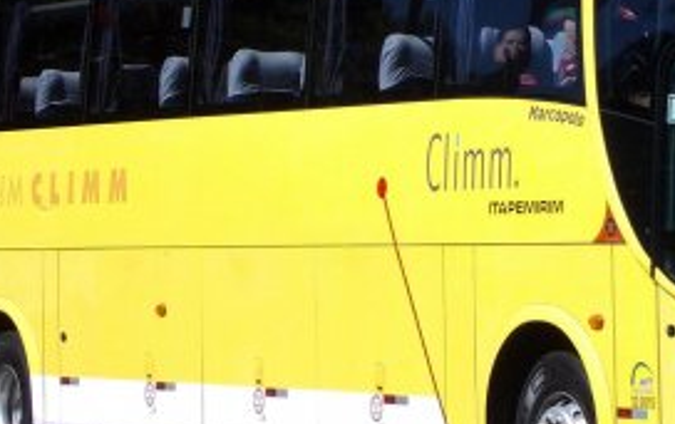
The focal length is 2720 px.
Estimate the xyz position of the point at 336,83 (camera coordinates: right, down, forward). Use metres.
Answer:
(-0.01, -0.77, 16.37)

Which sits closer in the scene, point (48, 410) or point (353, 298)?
point (353, 298)

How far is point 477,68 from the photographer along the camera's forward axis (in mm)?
15004

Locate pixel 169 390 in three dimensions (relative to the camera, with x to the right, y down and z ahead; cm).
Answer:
(-111, 119, 1828)

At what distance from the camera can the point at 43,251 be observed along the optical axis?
19675 millimetres

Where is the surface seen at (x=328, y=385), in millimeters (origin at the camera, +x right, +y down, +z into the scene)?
(-51, 1050, 16534)

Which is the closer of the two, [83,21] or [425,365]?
[425,365]

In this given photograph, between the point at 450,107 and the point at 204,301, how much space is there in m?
3.26

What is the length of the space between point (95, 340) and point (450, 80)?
4.76m

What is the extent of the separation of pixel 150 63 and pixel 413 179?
3376 mm

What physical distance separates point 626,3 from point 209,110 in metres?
4.43

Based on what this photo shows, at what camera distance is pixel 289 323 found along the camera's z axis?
16962mm

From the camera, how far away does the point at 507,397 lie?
49.2ft

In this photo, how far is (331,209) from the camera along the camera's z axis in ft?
53.9

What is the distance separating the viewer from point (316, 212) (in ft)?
54.4

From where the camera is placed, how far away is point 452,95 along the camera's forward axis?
1520cm

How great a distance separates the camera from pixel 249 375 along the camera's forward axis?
17.4m

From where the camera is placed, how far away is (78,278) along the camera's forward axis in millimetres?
19334

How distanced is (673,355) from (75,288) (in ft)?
22.8

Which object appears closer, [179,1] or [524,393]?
[524,393]

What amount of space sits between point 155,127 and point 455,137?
11.8 ft
